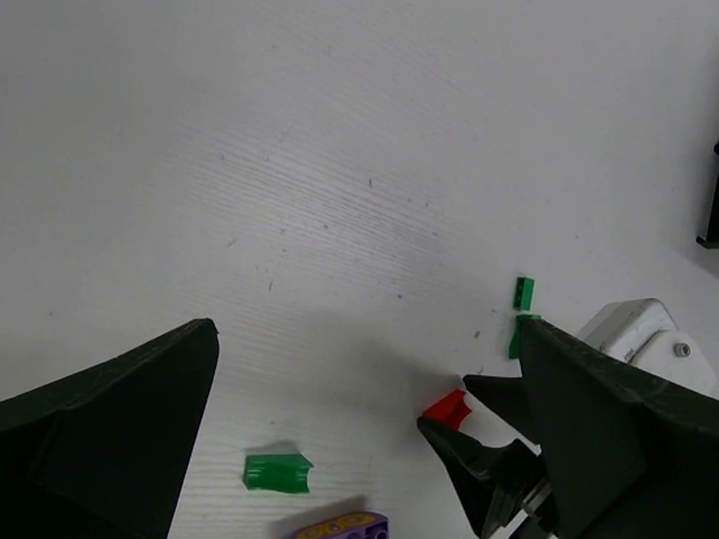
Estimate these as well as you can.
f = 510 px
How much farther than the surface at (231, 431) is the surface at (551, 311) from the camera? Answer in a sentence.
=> Depth difference is 4.5 inches.
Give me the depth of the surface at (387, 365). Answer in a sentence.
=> The depth is 12.6 inches.
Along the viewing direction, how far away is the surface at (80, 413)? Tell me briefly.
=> About 3.4 inches.
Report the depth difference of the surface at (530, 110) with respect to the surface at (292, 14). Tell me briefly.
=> by 3.5 inches
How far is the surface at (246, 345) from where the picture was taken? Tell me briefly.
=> 11.0 inches.
